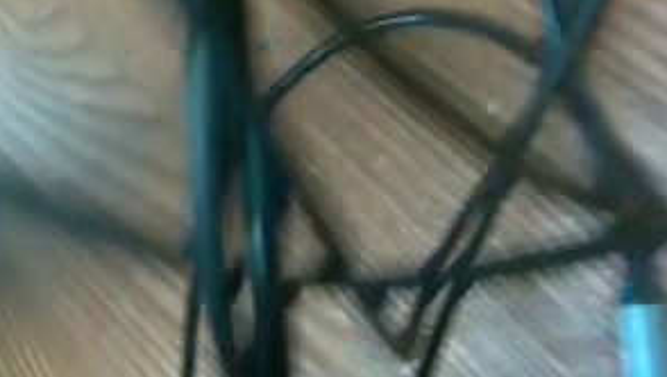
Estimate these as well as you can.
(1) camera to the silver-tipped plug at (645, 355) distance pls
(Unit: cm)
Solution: 20 centimeters
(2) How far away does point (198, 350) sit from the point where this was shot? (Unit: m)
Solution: 0.27 meters
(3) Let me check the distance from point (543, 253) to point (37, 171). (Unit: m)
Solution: 0.23 meters
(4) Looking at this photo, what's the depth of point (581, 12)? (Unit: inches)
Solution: 9 inches
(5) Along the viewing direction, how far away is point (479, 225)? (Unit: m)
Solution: 0.23 meters
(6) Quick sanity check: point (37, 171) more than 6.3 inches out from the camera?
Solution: yes
